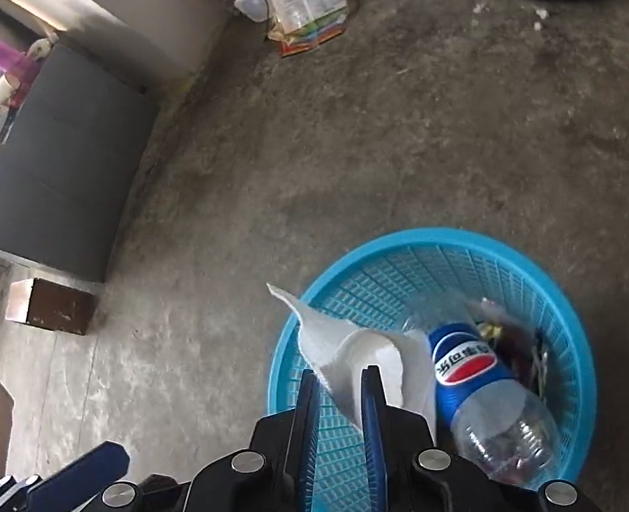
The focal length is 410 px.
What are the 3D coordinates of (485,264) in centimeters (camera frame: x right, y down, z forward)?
(12.0, 0.5, 27.0)

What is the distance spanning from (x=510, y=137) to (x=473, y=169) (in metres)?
0.07

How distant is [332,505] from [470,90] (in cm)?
56.1

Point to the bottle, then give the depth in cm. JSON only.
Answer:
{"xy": [487, 397], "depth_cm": 22.7}

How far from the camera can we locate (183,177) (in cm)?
88.9

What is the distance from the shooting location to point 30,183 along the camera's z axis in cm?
80.5

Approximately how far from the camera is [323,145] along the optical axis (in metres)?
0.67

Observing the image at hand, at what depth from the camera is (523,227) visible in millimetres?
439

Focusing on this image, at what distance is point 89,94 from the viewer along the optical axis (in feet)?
3.01

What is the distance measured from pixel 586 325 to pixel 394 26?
2.022 ft

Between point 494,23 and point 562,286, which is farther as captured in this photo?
point 494,23

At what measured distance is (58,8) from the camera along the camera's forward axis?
0.81 meters

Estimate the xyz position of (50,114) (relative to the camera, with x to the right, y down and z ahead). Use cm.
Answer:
(-66.7, -36.4, 83.0)

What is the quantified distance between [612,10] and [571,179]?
35.1cm

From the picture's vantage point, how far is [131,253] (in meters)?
0.92

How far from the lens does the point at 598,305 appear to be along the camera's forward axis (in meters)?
0.36

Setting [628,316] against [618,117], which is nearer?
[628,316]

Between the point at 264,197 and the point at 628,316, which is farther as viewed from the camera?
the point at 264,197
